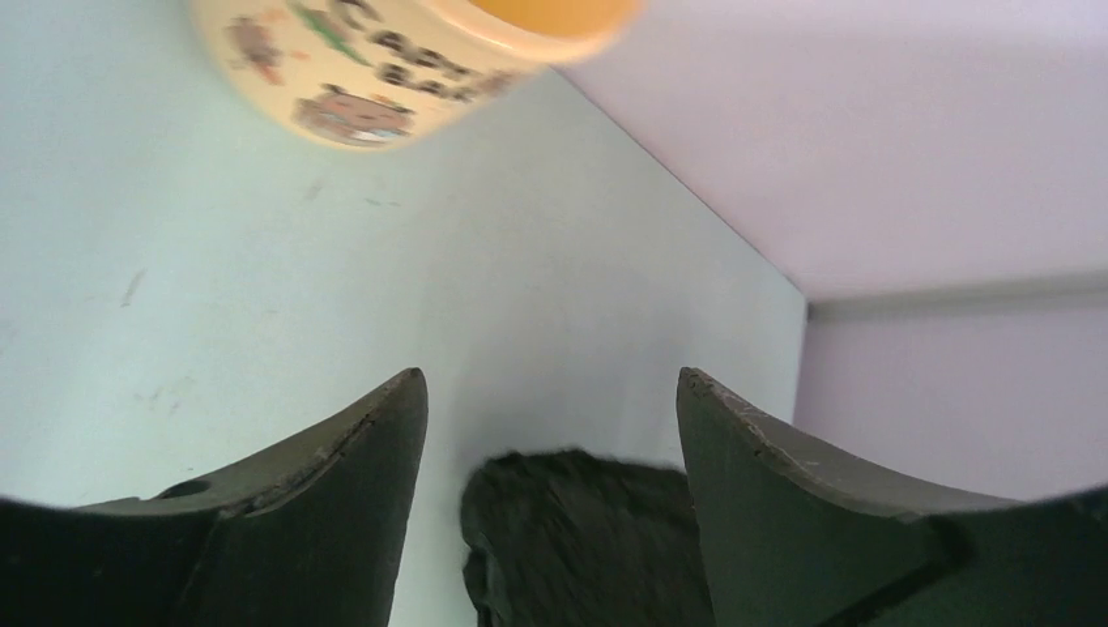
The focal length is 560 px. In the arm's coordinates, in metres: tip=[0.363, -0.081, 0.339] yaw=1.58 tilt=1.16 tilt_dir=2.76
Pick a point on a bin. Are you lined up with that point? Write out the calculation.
Bin: at (392, 59)
Going straight down, the gripper lands at: (248, 388)
Error right in the picture ≈ 0.020 m
Error up in the picture ≈ 0.175 m
Picture right, in the arm's axes = (cos(yaw), sin(yaw)) = (cos(1.58), sin(1.58)) = (-0.009, 1.000)
Picture up, in the arm's axes = (-sin(yaw), cos(yaw)) = (-1.000, -0.009)
Move = error right · picture right + error up · picture up = 0.020 · (-0.009, 1.000) + 0.175 · (-1.000, -0.009) = (-0.175, 0.018) m
New position = tip + move = (0.363, -0.081) + (-0.175, 0.018) = (0.188, -0.063) m
Distance to move = √((-0.175)² + 0.018²) = 0.176 m
Lined up (within 0.02 m)? 0.176 ≥ 0.02, so no
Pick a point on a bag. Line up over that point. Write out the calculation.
Bag: at (575, 536)
Going straight down, the gripper lands at: (248, 388)
Error right in the picture ≈ 0.190 m
Error up in the picture ≈ -0.107 m
Picture right, in the arm's axes = (cos(yaw), sin(yaw)) = (cos(1.58), sin(1.58)) = (-0.009, 1.000)
Picture up, in the arm's axes = (-sin(yaw), cos(yaw)) = (-1.000, -0.009)
Move = error right · picture right + error up · picture up = 0.190 · (-0.009, 1.000) + (-0.107) · (-1.000, -0.009) = (0.105, 0.191) m
New position = tip + move = (0.363, -0.081) + (0.105, 0.191) = (0.468, 0.110) m
Distance to move = √(0.105² + 0.191²) = 0.218 m
Already lined up (within 0.02 m)? 0.218 ≥ 0.02, so no
